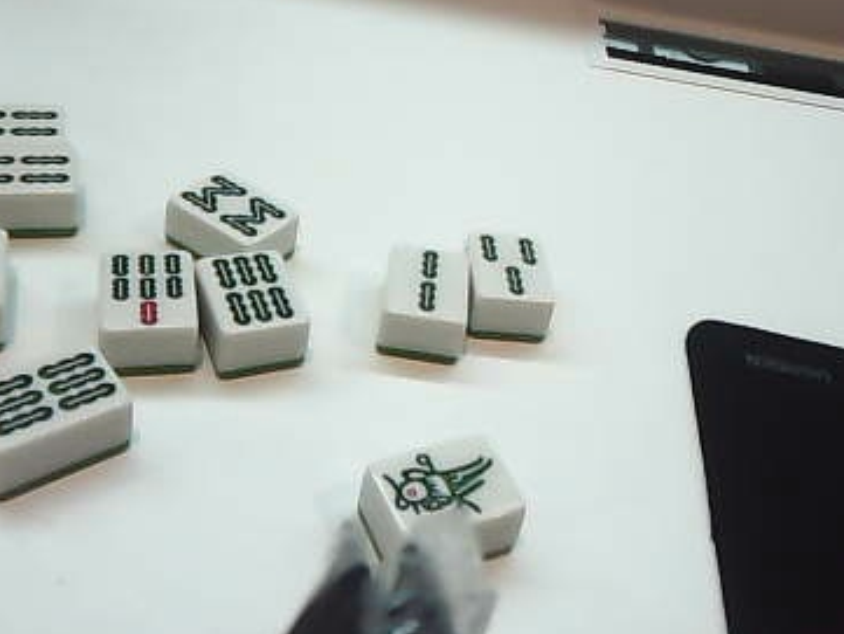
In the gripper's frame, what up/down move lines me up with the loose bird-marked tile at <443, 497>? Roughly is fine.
17 cm down

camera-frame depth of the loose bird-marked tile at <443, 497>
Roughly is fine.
33 cm

